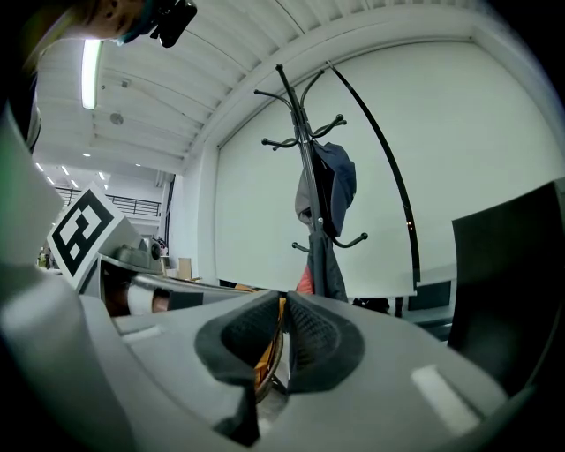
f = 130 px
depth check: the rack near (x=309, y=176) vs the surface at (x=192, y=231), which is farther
The more distant is the surface at (x=192, y=231).
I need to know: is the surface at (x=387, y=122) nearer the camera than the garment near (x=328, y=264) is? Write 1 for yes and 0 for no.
0
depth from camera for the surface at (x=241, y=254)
Its depth is about 110.6 cm.
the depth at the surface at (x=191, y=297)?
I'd say 7.4 cm.
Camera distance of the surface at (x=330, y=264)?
17.6 cm from the camera.
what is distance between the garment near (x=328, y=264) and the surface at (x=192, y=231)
~171.4 cm
